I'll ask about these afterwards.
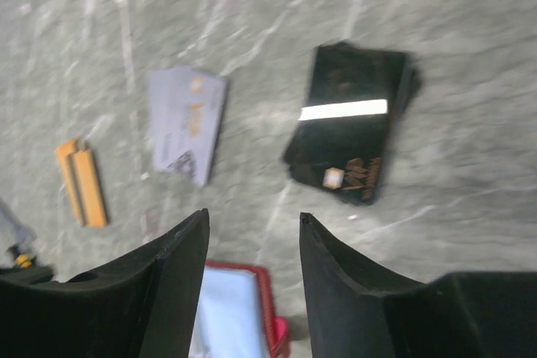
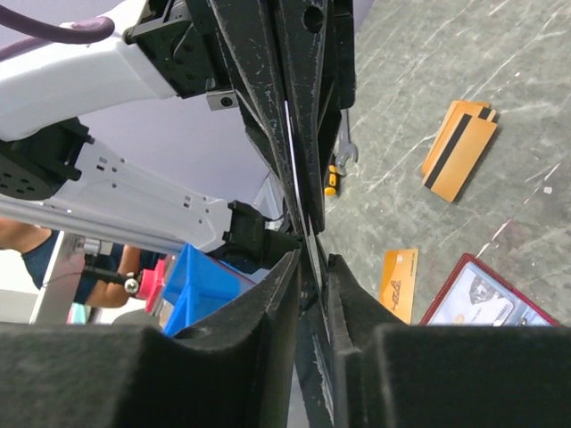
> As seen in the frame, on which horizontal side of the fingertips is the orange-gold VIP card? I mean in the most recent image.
right
